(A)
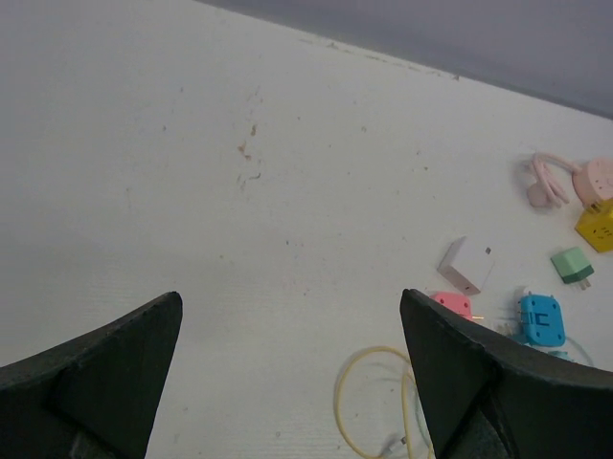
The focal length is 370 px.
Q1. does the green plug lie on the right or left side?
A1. Right.

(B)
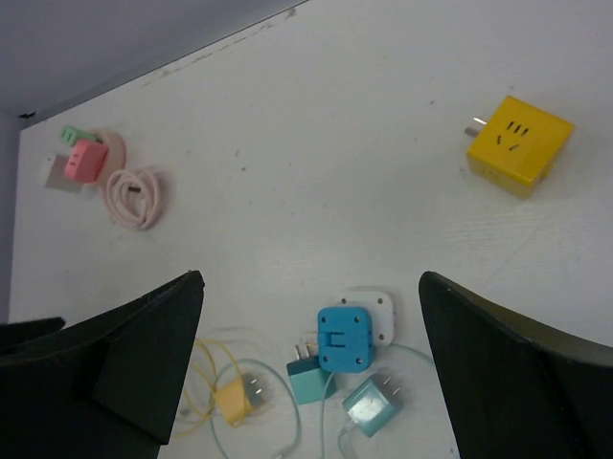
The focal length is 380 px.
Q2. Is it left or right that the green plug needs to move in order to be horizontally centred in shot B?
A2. Right.

